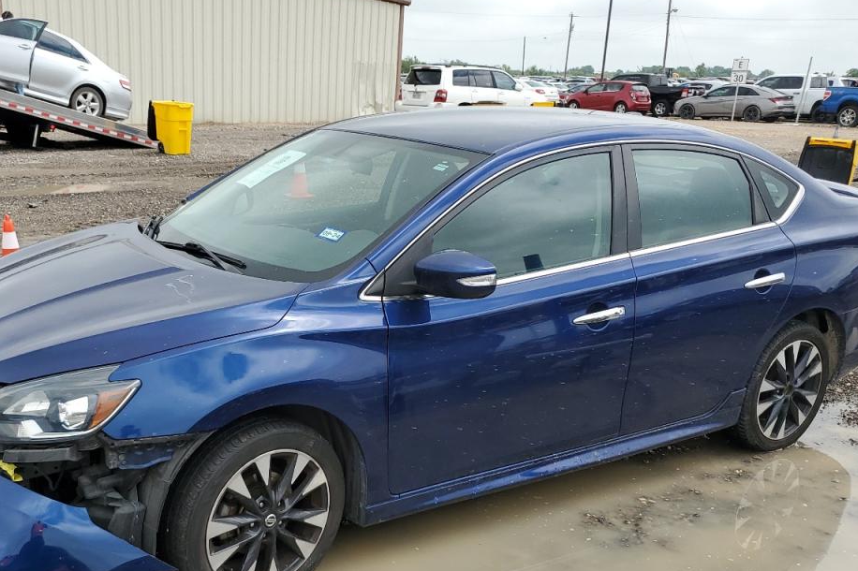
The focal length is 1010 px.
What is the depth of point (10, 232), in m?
6.973
